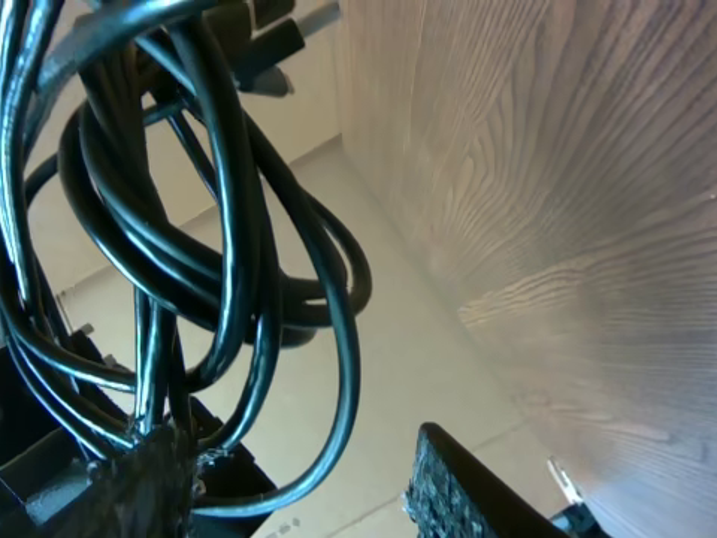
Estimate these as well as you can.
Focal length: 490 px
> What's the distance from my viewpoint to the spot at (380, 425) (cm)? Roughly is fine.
88 cm
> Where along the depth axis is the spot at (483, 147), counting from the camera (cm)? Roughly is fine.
42 cm
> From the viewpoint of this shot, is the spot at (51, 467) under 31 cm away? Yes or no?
Yes
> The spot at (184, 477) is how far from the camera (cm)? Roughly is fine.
8 cm
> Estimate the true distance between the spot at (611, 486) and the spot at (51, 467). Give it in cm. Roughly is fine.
69 cm
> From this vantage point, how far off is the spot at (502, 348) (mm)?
755 mm
